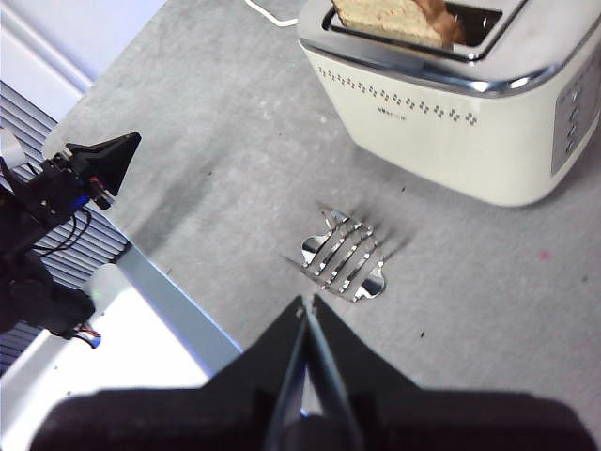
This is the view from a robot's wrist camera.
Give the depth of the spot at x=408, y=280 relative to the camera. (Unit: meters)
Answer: Approximately 0.436 meters.
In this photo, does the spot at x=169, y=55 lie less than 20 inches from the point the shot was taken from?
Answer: No
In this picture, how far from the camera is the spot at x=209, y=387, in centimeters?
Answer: Estimated at 7.8 centimeters.
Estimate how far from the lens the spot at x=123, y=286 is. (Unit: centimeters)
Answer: About 60.9 centimeters from the camera.
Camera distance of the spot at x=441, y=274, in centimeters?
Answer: Somewhere near 42.5 centimeters.
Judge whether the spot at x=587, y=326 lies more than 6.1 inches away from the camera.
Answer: Yes
